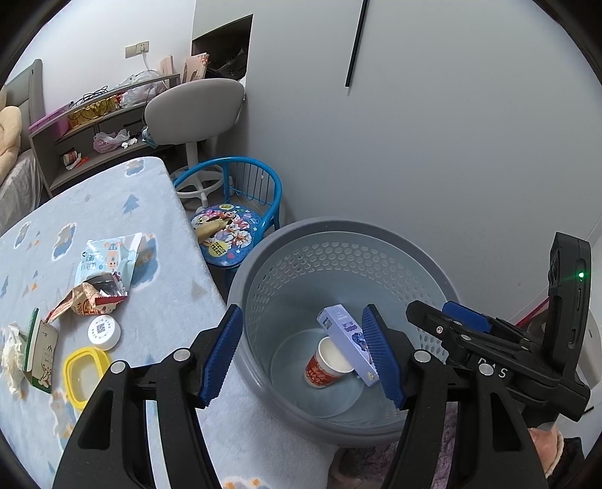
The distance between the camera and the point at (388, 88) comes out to 31.1 centimetres.
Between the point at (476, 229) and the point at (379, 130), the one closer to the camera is the point at (476, 229).
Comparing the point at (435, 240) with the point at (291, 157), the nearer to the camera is the point at (435, 240).
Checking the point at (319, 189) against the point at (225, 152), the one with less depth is the point at (319, 189).
